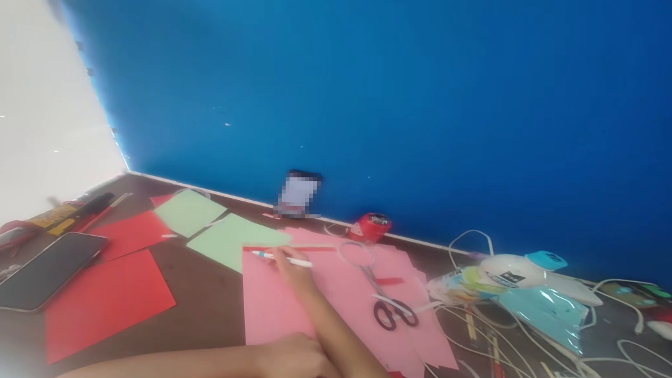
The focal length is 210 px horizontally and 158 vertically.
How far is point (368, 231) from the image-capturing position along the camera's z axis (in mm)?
503

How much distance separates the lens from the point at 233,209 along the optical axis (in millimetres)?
467

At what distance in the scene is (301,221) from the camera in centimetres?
52.5

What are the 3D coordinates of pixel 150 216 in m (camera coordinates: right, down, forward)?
(-0.388, 0.075, 0.344)

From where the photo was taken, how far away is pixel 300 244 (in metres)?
0.447

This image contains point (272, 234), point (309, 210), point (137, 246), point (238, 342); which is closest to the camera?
point (238, 342)

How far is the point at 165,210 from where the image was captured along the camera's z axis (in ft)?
1.221

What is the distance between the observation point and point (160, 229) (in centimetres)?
33.3

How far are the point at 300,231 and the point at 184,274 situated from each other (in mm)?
277

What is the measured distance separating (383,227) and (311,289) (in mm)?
240

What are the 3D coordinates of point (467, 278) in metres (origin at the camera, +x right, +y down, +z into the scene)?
(0.212, 0.205, 0.423)

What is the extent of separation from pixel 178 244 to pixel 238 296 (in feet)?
0.587

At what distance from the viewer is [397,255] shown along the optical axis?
0.538 m

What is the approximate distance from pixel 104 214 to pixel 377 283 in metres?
0.591

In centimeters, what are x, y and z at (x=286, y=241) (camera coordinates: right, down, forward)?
(-10.5, 15.6, 44.1)

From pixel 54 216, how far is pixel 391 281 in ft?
2.274

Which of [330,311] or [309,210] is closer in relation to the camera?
[330,311]

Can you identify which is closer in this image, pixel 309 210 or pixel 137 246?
pixel 137 246

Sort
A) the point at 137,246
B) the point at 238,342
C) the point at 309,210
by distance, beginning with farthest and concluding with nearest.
1. the point at 309,210
2. the point at 137,246
3. the point at 238,342

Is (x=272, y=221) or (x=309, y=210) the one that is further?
(x=309, y=210)

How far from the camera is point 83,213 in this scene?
0.278m

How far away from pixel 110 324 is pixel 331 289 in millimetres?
347

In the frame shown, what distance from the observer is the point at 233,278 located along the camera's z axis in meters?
0.314
